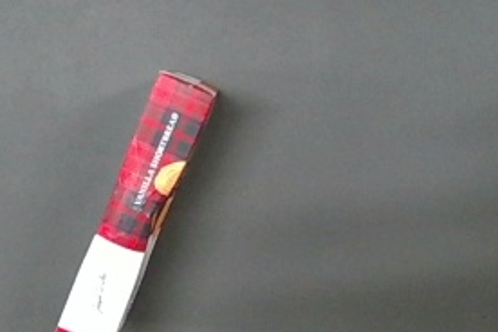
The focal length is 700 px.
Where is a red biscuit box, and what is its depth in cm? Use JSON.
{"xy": [139, 215], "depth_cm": 48.3}
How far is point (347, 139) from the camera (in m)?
0.552
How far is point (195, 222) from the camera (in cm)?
56.6
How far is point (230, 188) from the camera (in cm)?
56.1
